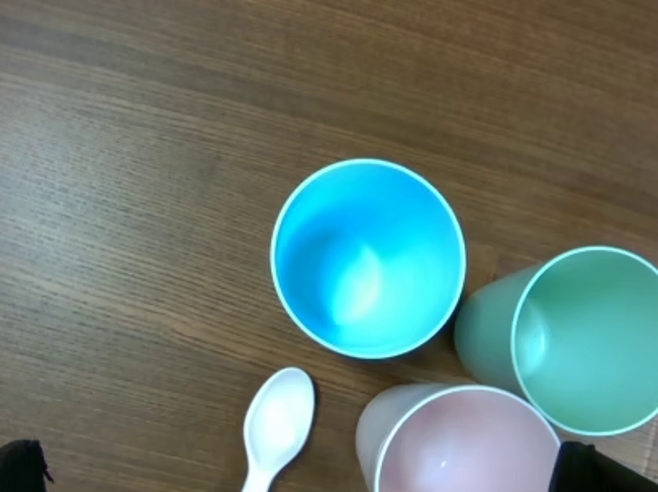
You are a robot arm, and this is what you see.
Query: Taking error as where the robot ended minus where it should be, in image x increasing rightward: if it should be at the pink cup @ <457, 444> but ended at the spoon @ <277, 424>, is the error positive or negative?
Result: Negative.
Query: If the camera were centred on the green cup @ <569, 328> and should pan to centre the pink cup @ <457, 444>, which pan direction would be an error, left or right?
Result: Right.
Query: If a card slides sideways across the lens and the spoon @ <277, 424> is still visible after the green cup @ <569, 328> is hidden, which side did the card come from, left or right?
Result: Right.
